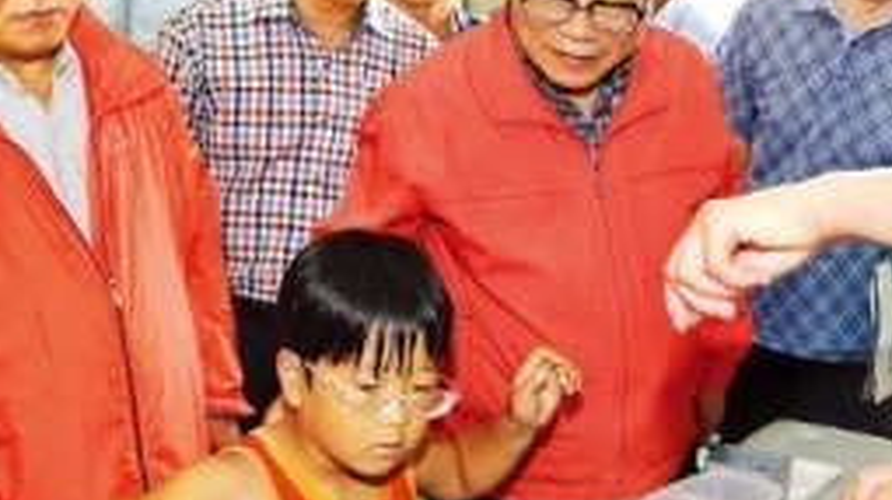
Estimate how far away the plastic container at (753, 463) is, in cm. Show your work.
Opposite edges: (711, 458), (790, 472)
Actual size ≈ 11.8 cm
Size in the image = sqrt((790 - 711)^2 + (472 - 458)^2) = 80 px
Focal length ≈ 1250 px
Depth = focal length * actual size / size in the image = 1250 * 11.8 / 80 = 184.4 cm
